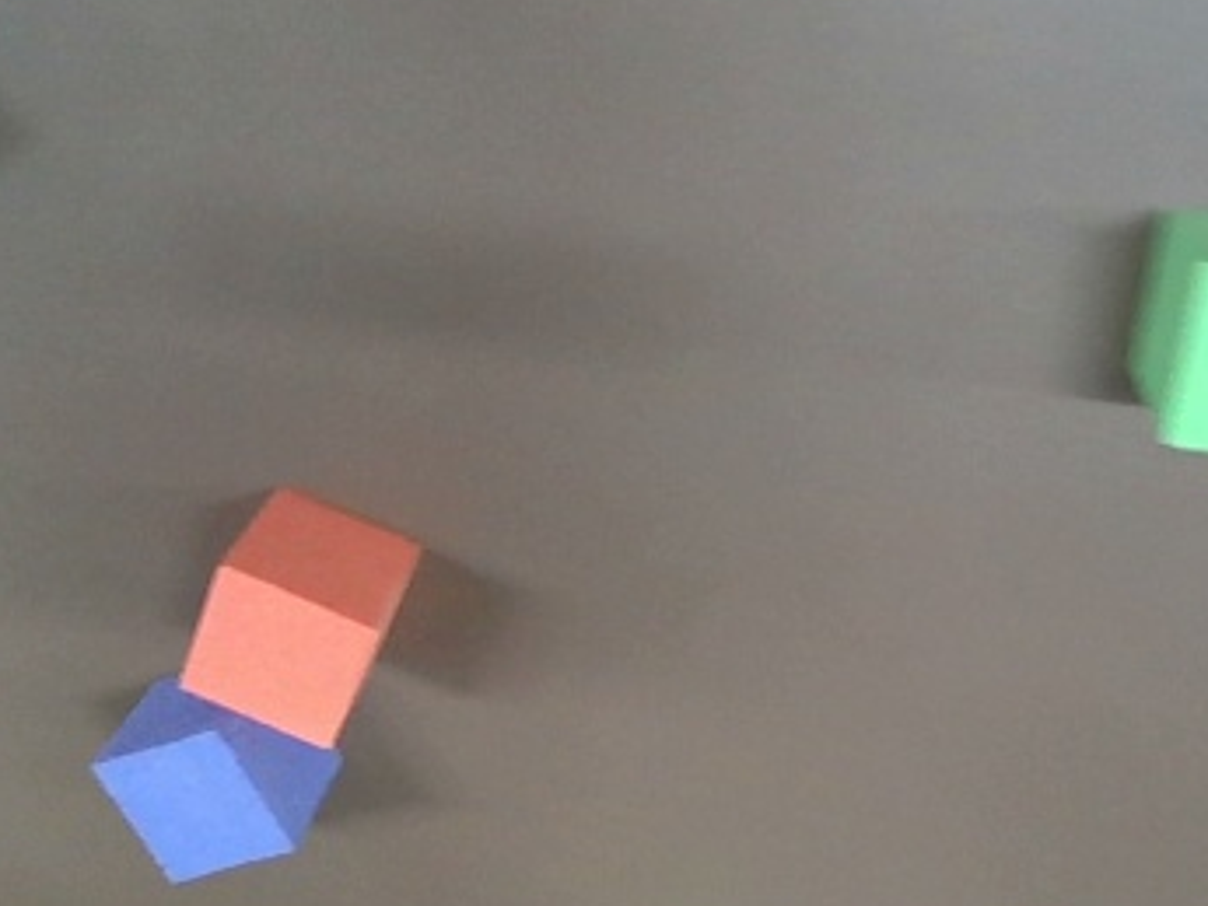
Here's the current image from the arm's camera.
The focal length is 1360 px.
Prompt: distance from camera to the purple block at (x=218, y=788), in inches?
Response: Around 20.4 in.

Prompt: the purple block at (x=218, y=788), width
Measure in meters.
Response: About 0.083 m across.

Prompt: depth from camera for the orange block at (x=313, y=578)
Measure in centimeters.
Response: About 48.7 cm.

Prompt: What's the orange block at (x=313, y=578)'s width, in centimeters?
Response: Around 6.2 cm, I'd say.

